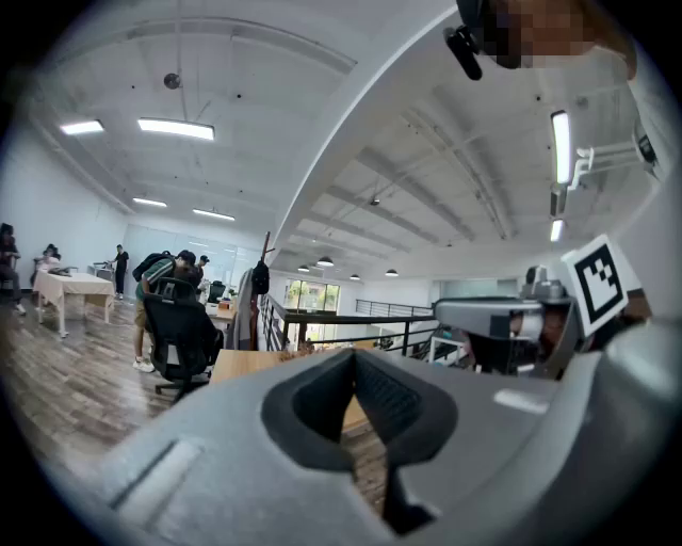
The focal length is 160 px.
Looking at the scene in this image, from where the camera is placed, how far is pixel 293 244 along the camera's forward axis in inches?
261.05

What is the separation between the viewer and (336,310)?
21.713ft

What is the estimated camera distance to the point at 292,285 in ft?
21.782

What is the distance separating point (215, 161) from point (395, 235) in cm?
580.0

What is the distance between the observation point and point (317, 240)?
5.979 m

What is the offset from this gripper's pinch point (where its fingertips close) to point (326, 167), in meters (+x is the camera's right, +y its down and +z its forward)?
(-0.161, -0.857, 1.013)

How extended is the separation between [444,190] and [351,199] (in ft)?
7.313

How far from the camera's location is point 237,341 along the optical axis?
112.6 centimetres

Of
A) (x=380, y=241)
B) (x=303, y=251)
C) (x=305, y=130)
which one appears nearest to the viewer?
(x=305, y=130)

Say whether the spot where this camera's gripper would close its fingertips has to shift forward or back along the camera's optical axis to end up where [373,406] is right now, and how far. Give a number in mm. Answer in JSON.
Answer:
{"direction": "back", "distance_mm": 33}

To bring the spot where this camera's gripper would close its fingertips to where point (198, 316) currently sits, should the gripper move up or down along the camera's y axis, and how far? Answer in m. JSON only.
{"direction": "down", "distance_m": 0.296}

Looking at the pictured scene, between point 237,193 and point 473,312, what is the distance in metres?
5.380

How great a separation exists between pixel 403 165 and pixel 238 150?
3.200 meters

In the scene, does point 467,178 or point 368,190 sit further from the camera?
point 368,190

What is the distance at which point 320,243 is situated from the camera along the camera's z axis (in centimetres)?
677.4

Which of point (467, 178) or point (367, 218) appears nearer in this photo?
point (467, 178)

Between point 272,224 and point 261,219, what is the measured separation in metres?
0.395

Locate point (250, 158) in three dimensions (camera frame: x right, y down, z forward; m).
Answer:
(-1.943, -2.304, 2.604)

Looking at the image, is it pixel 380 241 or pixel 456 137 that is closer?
pixel 456 137

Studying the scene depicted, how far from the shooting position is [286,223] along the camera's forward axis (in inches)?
88.51

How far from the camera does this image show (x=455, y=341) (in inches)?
70.60

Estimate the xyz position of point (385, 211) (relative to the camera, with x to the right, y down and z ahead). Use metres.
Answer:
(1.116, -1.702, 4.380)

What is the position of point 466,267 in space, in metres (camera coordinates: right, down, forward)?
(4.398, -0.144, 5.108)

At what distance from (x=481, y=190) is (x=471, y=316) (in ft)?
11.631

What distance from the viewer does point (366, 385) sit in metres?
0.088

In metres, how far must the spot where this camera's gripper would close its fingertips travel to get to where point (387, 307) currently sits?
6.664

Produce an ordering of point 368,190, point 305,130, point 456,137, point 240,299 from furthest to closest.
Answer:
point 368,190, point 305,130, point 456,137, point 240,299
